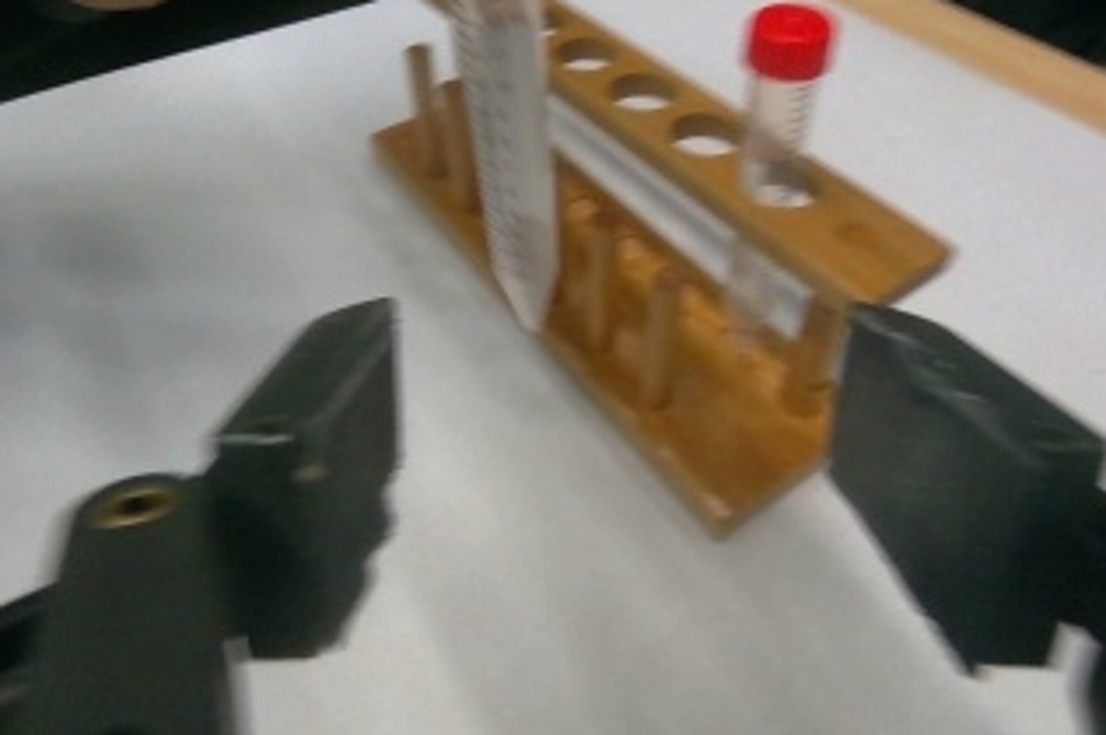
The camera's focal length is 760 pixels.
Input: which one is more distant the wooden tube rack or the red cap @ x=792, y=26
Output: The wooden tube rack.
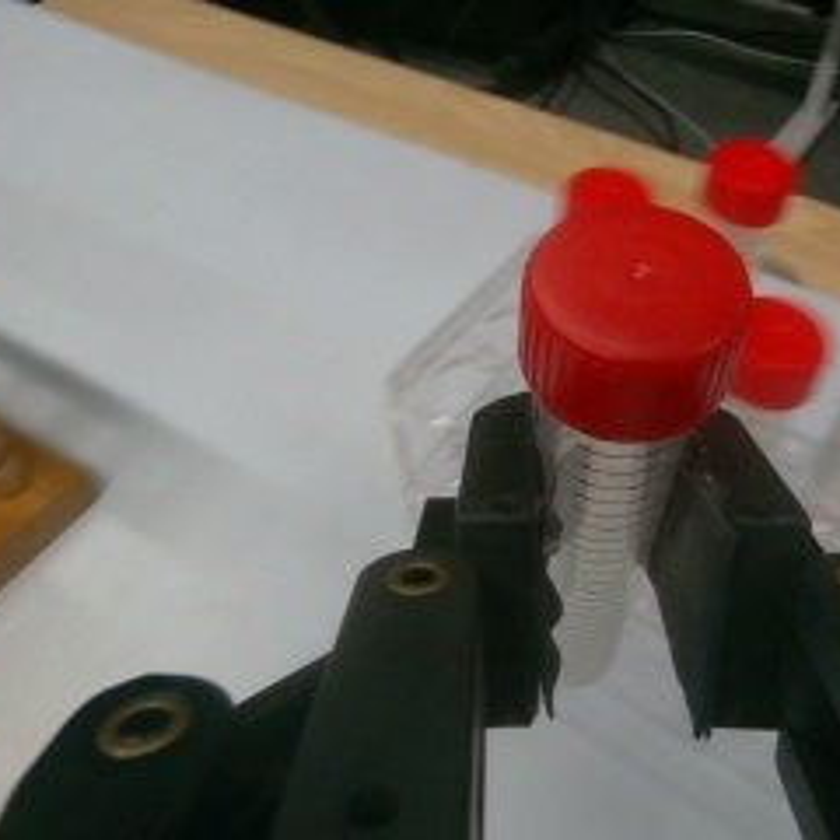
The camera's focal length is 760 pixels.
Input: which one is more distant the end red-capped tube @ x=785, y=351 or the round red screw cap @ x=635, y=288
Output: The end red-capped tube.
